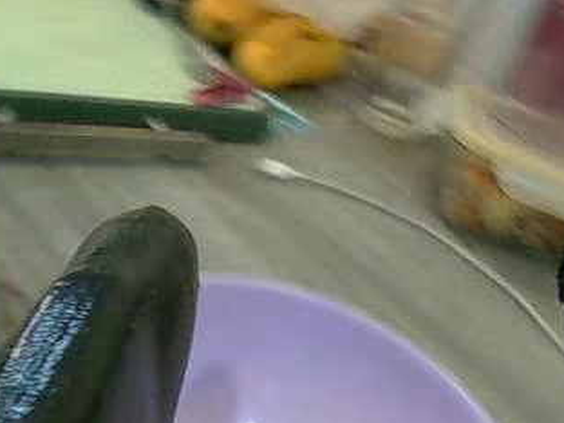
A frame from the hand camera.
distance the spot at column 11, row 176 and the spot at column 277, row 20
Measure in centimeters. 29.7
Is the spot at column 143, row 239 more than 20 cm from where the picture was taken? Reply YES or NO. NO
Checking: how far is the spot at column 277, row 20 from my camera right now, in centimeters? 60.2
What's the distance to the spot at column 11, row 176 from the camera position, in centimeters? 37.7
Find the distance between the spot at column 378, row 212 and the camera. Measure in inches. 19.3
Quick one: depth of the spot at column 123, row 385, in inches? 2.7
